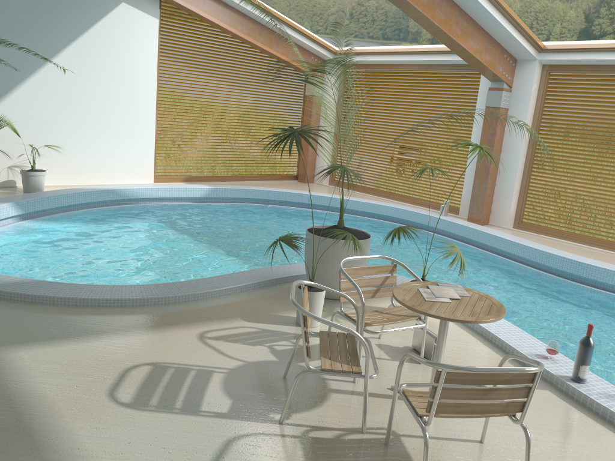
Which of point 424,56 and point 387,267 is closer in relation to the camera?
point 387,267

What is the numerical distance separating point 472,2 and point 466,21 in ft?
1.57

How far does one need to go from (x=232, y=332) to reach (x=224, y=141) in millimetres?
14892

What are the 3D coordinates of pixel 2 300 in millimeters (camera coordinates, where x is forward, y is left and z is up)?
(4491, 2575, -590)

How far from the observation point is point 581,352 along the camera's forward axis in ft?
12.5

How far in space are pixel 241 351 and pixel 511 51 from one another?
7.81m

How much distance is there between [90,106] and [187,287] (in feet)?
21.1

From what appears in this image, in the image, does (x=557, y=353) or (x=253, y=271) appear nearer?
(x=557, y=353)

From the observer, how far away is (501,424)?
11.0 ft

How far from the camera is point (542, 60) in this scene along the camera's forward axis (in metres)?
9.32

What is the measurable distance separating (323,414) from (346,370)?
0.40 meters

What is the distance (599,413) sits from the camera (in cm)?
356

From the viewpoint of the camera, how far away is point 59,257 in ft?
21.6

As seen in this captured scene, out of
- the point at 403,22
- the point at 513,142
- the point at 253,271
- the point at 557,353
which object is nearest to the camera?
the point at 557,353

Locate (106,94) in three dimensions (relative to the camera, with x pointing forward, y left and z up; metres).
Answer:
(10.10, 3.81, 2.58)

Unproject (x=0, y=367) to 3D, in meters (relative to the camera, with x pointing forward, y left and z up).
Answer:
(3.44, 1.98, -0.88)

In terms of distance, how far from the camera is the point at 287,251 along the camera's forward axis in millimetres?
7898

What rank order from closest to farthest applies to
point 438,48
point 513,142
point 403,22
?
point 513,142, point 438,48, point 403,22

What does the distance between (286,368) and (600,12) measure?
52.1ft

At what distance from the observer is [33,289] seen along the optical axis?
4593 mm

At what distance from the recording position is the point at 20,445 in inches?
107

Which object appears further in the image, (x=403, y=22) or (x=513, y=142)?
(x=403, y=22)

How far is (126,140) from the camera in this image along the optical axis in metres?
10.6
